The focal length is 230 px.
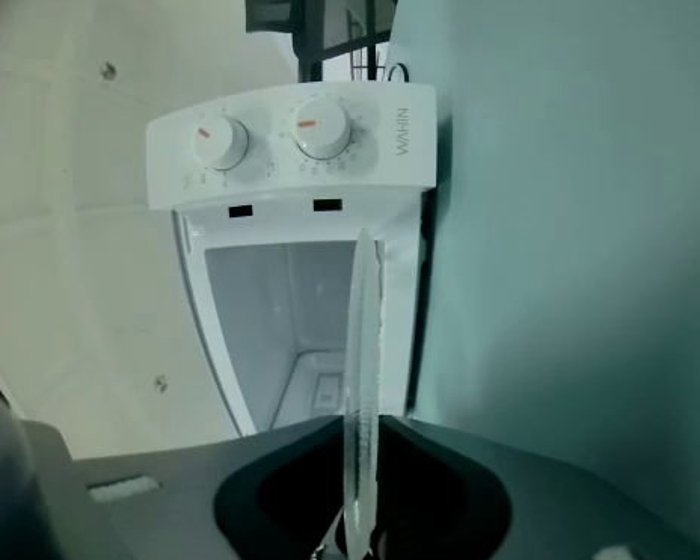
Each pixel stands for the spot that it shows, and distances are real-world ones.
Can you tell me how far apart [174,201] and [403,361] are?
0.859 ft

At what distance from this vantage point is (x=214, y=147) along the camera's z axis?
14.0 cm

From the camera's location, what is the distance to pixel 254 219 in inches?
7.62

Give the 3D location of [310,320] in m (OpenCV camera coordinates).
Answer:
(-0.094, 0.094, 0.528)

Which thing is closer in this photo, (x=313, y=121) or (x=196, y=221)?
(x=313, y=121)

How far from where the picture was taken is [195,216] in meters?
0.195

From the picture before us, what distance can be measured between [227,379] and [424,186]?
28.9cm

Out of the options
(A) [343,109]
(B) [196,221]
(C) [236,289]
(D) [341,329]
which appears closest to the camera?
(A) [343,109]

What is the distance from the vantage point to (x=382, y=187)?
16.5 cm

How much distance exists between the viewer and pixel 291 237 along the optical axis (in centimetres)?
19.7

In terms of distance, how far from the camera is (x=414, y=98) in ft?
0.433

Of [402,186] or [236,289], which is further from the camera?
[236,289]

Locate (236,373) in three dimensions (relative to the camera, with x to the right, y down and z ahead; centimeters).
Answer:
(-13.9, 10.9, 24.9)

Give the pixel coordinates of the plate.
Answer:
[362,364]

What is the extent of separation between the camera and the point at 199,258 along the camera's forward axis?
0.682ft

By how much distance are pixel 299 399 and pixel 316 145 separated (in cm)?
41.4

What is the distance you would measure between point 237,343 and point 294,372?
0.240 meters

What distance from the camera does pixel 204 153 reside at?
0.141m
